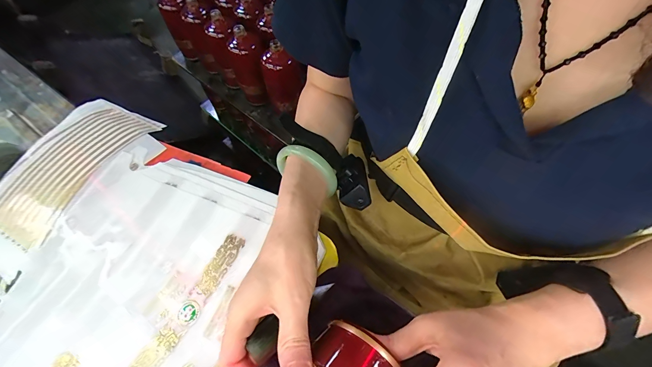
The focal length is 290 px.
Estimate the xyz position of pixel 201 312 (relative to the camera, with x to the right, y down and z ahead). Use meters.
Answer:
(-0.136, 0.141, 0.318)

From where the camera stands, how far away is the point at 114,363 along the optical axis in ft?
0.982

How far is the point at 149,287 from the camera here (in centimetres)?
33.1

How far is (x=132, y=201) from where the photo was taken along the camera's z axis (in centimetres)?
39.8

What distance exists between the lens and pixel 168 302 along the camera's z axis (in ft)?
1.061

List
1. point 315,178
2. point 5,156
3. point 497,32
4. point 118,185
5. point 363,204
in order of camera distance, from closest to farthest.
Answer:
1. point 497,32
2. point 315,178
3. point 363,204
4. point 118,185
5. point 5,156

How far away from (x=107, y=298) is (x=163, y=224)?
0.322 feet

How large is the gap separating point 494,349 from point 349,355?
105mm

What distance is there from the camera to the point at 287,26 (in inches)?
11.57

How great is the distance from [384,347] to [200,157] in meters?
0.352

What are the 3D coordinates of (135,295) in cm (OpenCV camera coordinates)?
(-21.6, 12.7, 32.9)

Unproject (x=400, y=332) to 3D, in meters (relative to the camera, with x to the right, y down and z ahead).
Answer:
(0.061, 0.122, 0.238)

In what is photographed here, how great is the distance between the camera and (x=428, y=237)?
0.357 metres

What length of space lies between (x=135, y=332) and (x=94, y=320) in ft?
0.172

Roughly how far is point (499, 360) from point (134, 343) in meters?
0.342

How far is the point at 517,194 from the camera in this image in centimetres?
19.9

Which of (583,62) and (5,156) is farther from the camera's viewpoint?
(5,156)

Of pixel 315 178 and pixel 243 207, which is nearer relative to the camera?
pixel 315 178

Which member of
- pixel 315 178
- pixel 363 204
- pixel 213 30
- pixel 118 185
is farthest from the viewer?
pixel 213 30

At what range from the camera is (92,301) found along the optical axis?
0.335m

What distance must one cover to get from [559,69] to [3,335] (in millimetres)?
566

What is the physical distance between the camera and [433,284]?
386mm

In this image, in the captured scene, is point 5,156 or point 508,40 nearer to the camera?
point 508,40
